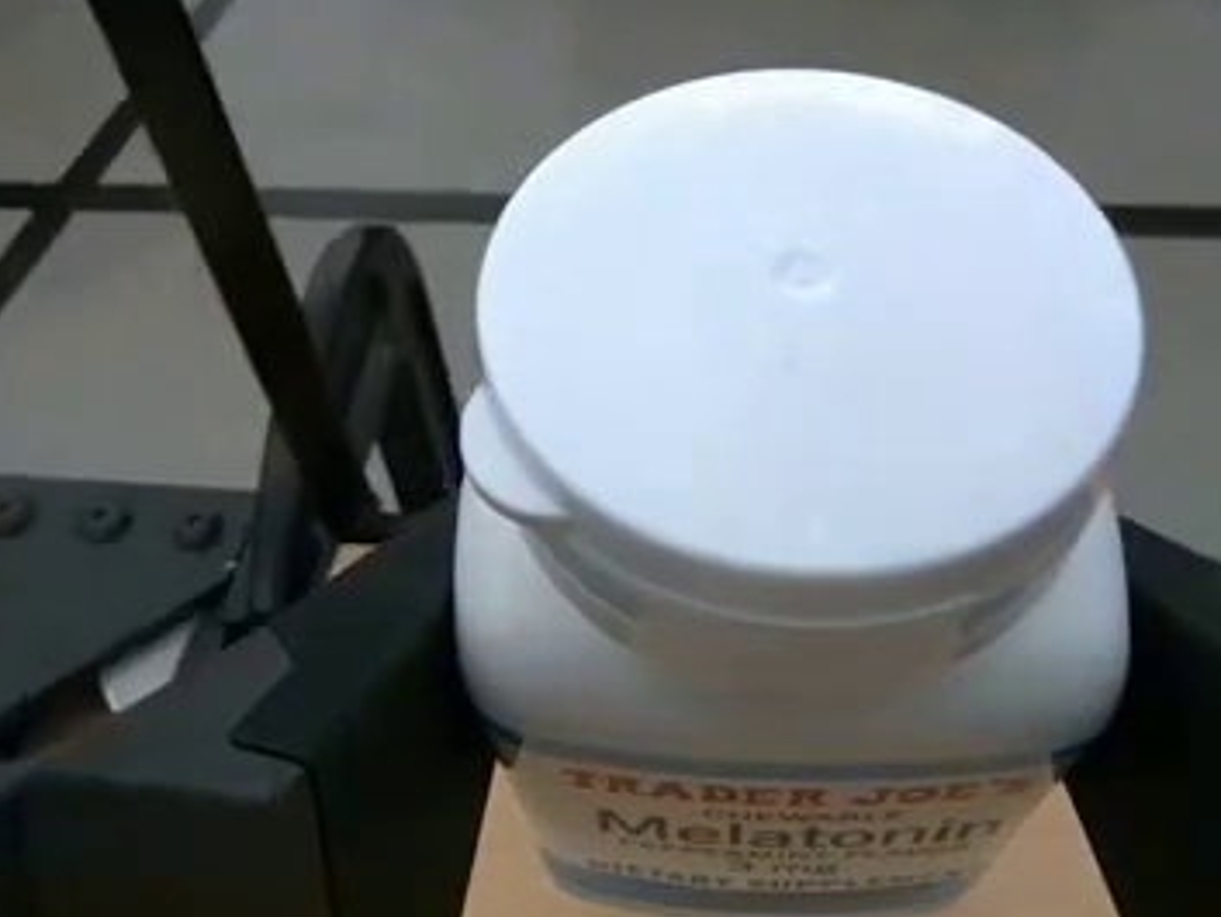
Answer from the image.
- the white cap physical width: 3.8 cm
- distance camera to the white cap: 6.5 cm
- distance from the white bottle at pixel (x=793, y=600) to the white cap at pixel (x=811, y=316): 1.6 cm
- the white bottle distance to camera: 6.1 cm
